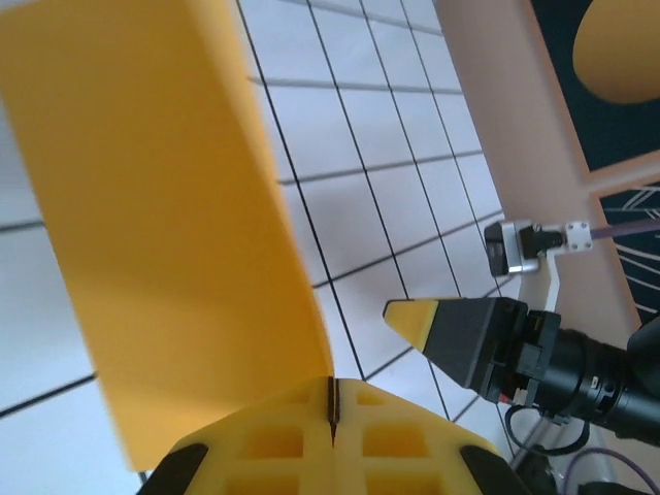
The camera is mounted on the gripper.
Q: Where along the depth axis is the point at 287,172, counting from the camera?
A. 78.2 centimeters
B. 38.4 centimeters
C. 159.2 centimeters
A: B
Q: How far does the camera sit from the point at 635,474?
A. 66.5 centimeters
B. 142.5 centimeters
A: A
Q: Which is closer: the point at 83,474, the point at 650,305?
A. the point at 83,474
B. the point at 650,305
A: A
